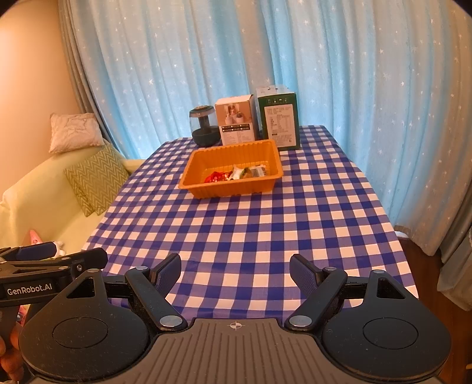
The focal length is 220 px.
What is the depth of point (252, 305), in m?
0.34
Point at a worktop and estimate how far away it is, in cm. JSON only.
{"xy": [251, 230], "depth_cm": 49.1}
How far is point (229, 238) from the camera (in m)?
0.48
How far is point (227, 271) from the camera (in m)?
0.41
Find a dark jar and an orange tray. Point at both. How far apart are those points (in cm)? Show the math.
Dark jar: pixel (205, 126), depth ≈ 90.7 cm
Orange tray: pixel (233, 186), depth ≈ 57.3 cm
Offset in the image plane ≈ 31.5 cm
Depth offset = 90.7 − 57.3 = 33.4 cm
Total distance = √(offset in the image plane² + depth offset²) = √(31.5² + 33.4²) = 45.9 cm
